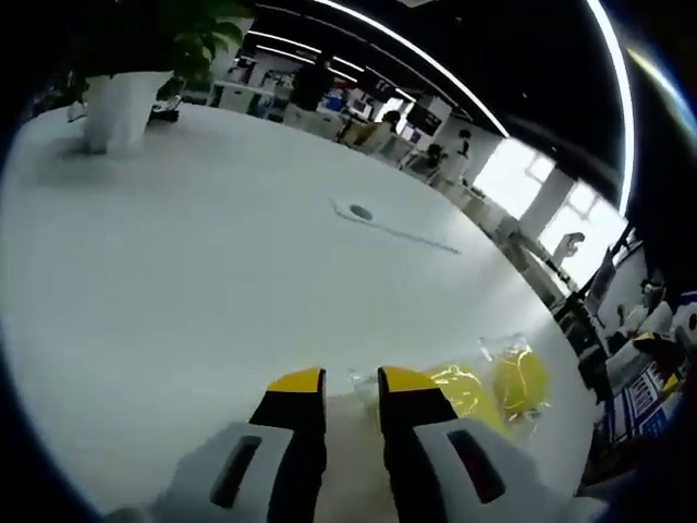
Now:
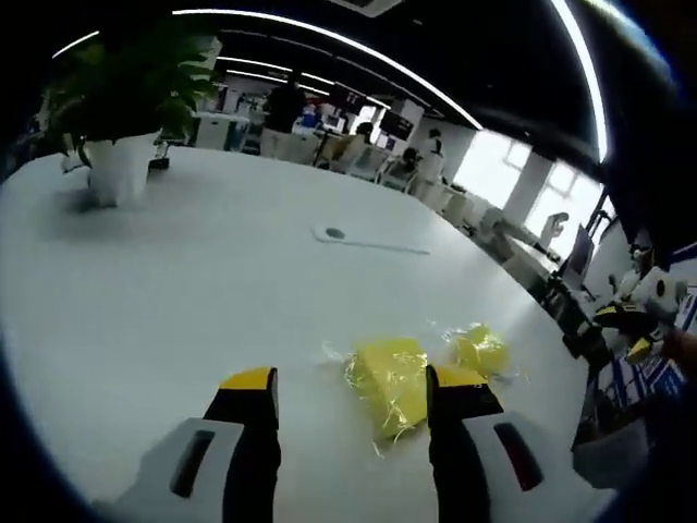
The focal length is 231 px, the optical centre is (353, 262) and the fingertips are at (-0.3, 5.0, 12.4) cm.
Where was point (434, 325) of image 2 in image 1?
[460, 333]
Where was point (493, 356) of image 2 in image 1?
[537, 386]
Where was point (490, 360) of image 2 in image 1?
[534, 389]
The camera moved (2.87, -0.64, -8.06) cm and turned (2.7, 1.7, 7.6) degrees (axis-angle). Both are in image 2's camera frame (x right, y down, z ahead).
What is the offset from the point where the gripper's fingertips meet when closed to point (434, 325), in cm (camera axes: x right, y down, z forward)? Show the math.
Same point in image 1: (460, 333)
Lens distortion: too large to triangulate
Depth ≈ 32.7 cm
Right of the camera ≈ 12.4 cm
Down from the camera ≈ 9.7 cm
Offset = (right, down, depth) - fingertips = (12.4, 9.7, 32.7) - (-0.3, 5.0, 12.4) = (12.7, 4.7, 20.3) cm
Is that point where the fingertips would close? no
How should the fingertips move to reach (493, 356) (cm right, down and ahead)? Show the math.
Same point in image 1: (537, 386)
Lens distortion: too large to triangulate
Depth ≈ 24.9 cm
Right of the camera ≈ 18.9 cm
Down from the camera ≈ 12.7 cm
Offset = (right, down, depth) - fingertips = (18.9, 12.7, 24.9) - (-0.3, 5.0, 12.4) = (19.2, 7.7, 12.5) cm
Is that point where the fingertips would close? no
